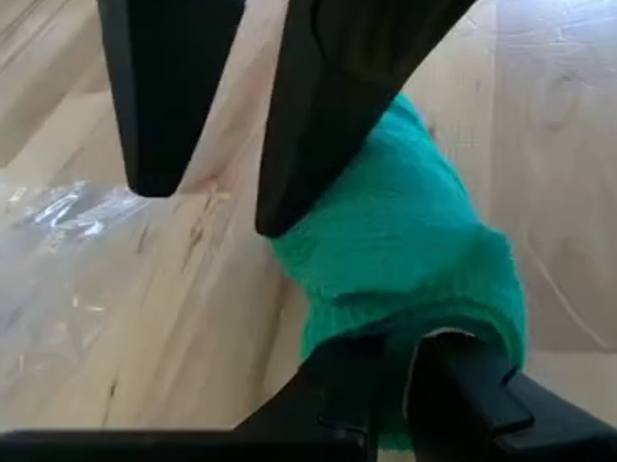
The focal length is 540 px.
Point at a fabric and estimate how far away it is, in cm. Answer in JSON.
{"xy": [392, 252], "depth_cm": 9.2}
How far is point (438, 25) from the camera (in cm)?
9.5
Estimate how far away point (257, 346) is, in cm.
14.3
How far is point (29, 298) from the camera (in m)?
0.183
